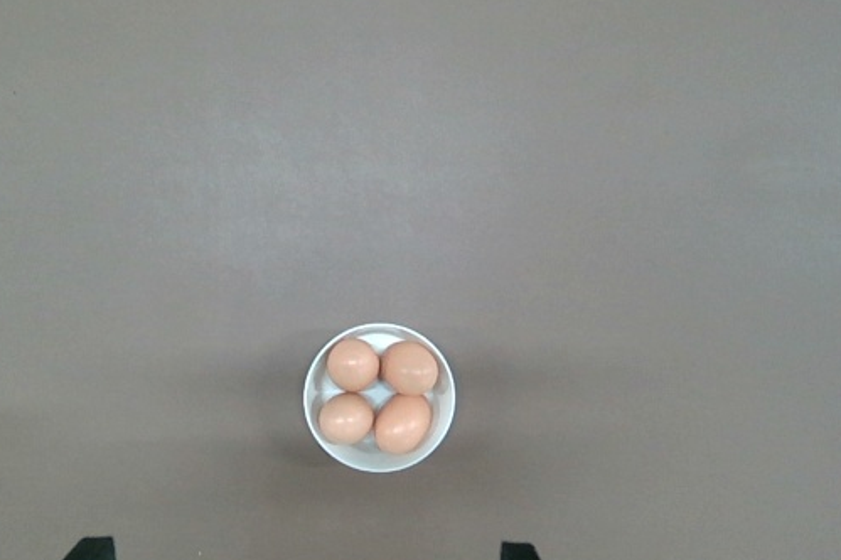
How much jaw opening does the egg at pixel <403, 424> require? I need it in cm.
Roughly 4.5 cm
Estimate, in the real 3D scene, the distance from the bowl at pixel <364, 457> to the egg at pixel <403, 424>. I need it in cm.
Roughly 4.4 cm
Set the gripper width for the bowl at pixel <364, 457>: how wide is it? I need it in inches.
Roughly 4.8 in
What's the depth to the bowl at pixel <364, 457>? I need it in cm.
Roughly 52.9 cm
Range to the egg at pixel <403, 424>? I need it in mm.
Roughly 518 mm
